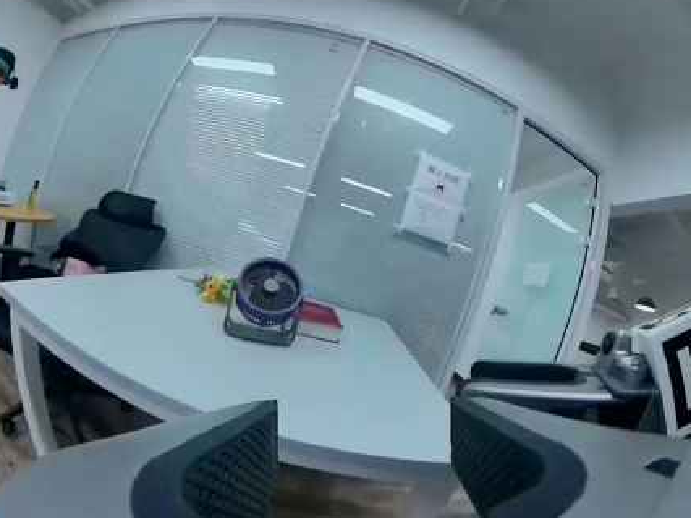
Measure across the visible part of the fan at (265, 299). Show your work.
Physical span ≈ 15.3 cm
Edge pixels: (232, 292), (300, 307)
Span in the image = √((300 − 232)² + (307 − 292)²) = 70 px
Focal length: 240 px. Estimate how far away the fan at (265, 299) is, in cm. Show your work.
Distance = focal length × physical span / span in the image = 240 × 15.3 / 70 = 52.5 cm
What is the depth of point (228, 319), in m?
0.541
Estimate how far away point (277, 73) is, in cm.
112.2
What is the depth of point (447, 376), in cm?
145.9
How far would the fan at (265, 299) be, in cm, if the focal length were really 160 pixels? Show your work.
Distance = focal length × physical span / span in the image = 160 × 15.3 / 70 = 35.0 cm
